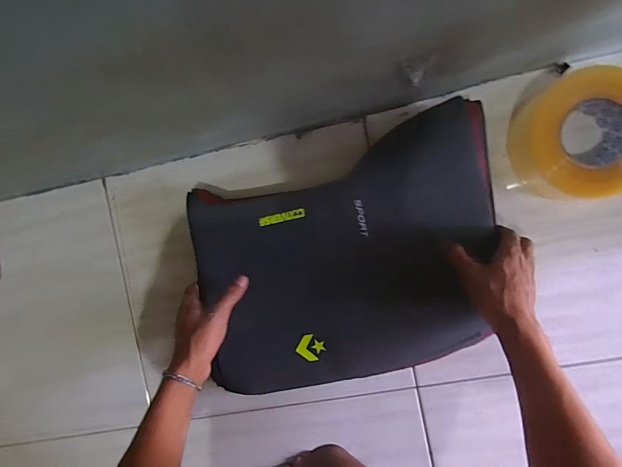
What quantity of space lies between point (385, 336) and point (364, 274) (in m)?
0.084

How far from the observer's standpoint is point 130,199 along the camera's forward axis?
0.526 metres

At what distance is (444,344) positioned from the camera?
18.32 inches

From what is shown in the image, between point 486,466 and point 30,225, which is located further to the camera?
point 30,225

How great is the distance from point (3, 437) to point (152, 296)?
50.1 cm

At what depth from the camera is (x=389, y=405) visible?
0.502 metres

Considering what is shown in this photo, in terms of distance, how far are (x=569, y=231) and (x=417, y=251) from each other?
20.2cm

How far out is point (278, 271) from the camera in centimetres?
48.1

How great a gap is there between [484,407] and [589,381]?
0.453 ft

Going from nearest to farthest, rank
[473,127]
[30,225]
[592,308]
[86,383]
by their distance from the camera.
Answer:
1. [473,127]
2. [592,308]
3. [30,225]
4. [86,383]

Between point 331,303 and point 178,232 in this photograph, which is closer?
point 331,303

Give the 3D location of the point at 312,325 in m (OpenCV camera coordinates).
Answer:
(0.001, 0.123, 0.479)

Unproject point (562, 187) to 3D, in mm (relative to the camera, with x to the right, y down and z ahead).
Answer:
(318, -59, 470)

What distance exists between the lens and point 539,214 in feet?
1.605

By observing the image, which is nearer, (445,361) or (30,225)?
(445,361)

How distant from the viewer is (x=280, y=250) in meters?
0.483

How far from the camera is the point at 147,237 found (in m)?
0.528

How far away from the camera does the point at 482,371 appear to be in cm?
49.9

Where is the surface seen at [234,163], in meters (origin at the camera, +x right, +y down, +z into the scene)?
(-0.112, -0.103, 0.515)

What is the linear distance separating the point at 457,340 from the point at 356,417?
171 mm

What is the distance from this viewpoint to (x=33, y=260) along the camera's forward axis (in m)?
0.594

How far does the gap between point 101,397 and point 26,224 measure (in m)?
0.477

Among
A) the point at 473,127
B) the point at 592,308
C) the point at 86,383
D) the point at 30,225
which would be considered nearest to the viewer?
the point at 473,127
